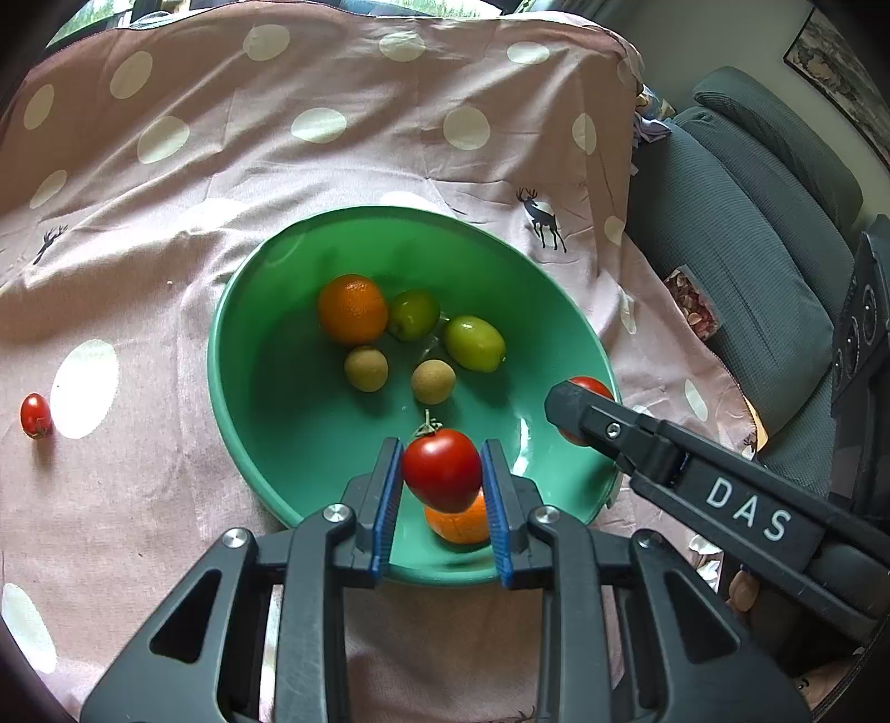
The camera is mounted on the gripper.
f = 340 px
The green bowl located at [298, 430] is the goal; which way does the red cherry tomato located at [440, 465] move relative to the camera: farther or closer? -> farther
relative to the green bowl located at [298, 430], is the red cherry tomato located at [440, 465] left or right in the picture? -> right
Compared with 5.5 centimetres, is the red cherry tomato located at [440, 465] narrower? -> yes
